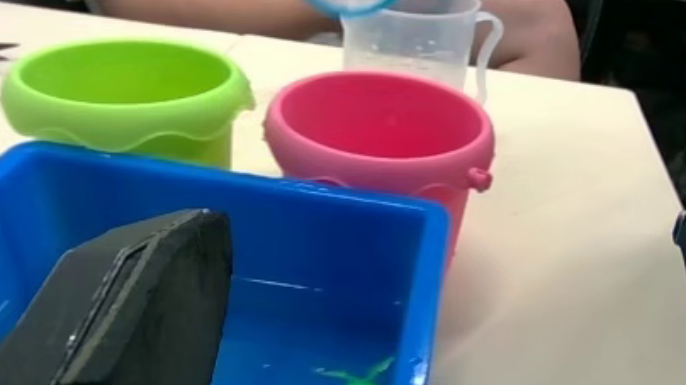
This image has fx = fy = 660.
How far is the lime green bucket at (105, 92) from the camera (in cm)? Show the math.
True size: about 10.4 cm
Opposite edges: (7, 78), (240, 111)
Size in the image = sqrt((240 - 7)^2 + (111 - 78)^2) = 235 px
Depth = focal length * true size / size in the image = 660 * 10.4 / 235 = 29.2 cm
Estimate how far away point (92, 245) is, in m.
0.074
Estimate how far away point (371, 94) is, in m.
0.351
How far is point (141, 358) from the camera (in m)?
0.064
